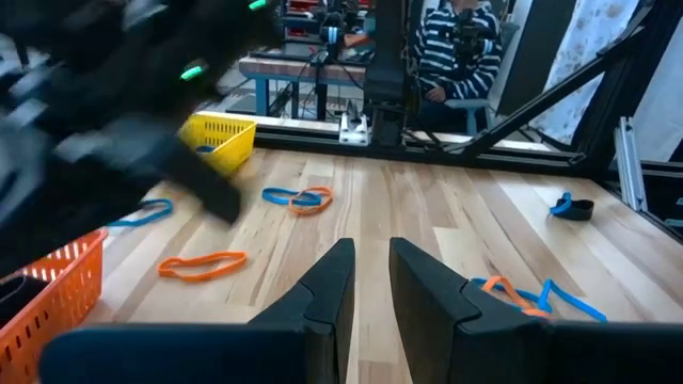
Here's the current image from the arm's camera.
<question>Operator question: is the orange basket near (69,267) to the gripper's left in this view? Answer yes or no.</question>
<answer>yes</answer>
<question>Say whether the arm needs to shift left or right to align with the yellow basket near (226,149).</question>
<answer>left</answer>
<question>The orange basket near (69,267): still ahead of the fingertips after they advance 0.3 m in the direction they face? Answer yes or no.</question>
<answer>no</answer>
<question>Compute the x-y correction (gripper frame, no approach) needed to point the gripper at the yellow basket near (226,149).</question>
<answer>left 16.7 cm and down 4.5 cm</answer>
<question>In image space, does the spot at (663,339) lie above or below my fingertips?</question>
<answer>below</answer>
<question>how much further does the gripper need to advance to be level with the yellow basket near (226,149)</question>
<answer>35.6 cm</answer>
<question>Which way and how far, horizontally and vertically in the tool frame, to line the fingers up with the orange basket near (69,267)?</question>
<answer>left 19.6 cm and down 7.0 cm</answer>
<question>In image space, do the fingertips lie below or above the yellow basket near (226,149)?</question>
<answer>below</answer>
